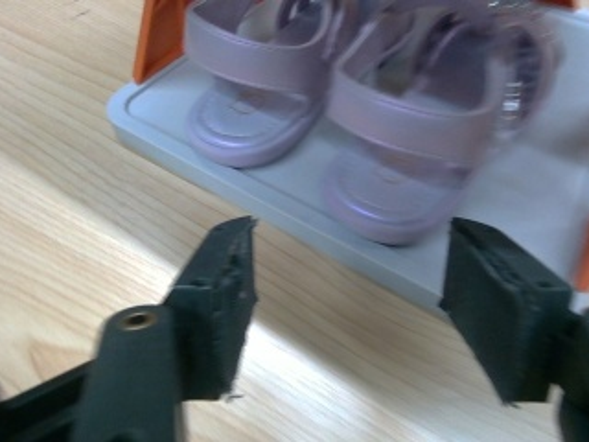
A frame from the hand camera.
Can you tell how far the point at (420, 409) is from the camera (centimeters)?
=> Approximately 13.3 cm.
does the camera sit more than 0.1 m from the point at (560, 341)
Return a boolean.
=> False
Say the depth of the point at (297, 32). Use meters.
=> Approximately 0.232 m.
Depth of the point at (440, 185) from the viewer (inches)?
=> Approximately 6.6 in.
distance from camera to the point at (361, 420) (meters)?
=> Approximately 0.132 m.
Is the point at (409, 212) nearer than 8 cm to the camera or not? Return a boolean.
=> False
